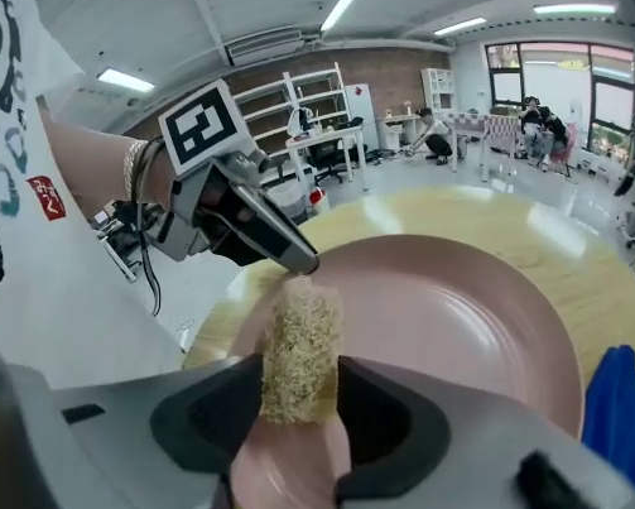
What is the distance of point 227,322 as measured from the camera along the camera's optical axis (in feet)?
0.684

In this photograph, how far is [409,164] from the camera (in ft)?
9.646

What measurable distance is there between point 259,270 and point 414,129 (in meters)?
5.432

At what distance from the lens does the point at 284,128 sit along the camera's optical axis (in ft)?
11.041

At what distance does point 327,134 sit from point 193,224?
2.196 m

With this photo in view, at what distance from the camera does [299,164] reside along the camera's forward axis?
202.7 cm

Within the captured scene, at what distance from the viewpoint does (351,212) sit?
338mm

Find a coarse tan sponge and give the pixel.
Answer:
(299, 353)

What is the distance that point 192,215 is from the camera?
0.146m

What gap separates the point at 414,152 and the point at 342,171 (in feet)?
4.004

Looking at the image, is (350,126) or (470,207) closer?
(470,207)

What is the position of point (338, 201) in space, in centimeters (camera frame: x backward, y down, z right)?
(-238.4, -67.4, 27.7)

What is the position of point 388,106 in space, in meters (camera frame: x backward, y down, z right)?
(-3.909, -3.587, 1.774)

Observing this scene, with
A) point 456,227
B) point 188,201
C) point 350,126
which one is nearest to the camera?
point 188,201

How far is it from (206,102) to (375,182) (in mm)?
2821

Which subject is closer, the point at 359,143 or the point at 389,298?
the point at 389,298

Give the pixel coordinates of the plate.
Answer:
(460, 321)

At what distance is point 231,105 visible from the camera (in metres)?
0.124

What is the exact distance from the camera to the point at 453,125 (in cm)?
190.3
